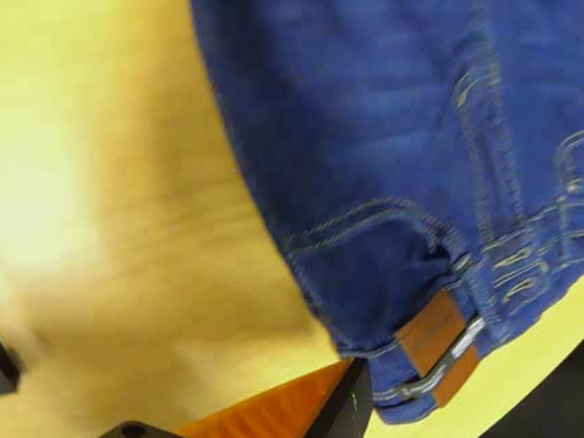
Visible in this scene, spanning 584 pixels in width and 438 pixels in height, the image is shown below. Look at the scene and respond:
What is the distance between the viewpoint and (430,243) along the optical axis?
21.9cm

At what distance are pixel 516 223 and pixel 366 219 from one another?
112 mm

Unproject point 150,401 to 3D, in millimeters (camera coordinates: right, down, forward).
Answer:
(-72, 90, 174)

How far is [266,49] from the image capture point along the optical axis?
184 millimetres

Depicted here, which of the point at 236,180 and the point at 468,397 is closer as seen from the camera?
the point at 236,180

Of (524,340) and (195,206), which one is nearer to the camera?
(195,206)

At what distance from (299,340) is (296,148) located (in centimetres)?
10.1

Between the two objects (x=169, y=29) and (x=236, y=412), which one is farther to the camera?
(x=169, y=29)

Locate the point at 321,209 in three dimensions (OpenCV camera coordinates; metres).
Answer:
(0.013, -0.005, 0.200)

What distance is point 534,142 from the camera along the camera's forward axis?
26.1 centimetres

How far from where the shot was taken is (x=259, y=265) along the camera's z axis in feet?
0.645

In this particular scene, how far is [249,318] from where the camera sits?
19.5cm

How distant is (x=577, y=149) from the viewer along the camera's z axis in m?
0.290

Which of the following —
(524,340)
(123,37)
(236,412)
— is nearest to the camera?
(236,412)

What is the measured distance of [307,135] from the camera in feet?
0.642

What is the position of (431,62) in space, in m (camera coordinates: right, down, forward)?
(0.074, -0.100, 0.220)

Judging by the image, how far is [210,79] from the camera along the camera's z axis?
17.8 cm

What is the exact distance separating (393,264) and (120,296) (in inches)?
5.16

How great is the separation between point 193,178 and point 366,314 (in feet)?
0.348

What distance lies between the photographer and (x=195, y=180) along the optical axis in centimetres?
18.3

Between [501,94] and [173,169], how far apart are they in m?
0.208

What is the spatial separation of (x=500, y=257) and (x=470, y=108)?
105 mm

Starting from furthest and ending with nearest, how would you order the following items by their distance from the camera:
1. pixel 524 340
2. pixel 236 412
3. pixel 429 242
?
1. pixel 524 340
2. pixel 429 242
3. pixel 236 412
